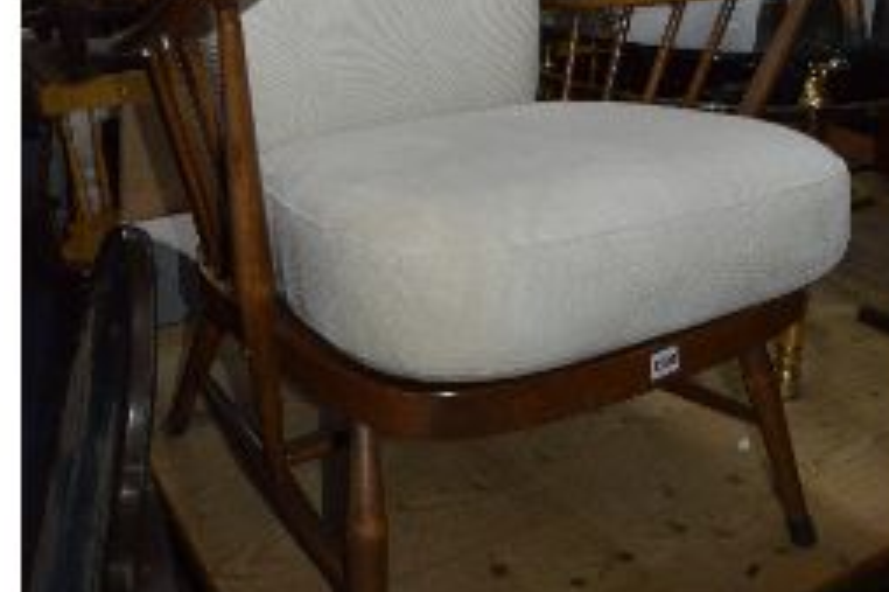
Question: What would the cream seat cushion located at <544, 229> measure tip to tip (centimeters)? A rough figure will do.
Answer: Around 50 cm long.

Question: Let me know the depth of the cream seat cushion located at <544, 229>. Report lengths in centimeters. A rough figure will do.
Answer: About 119 cm.

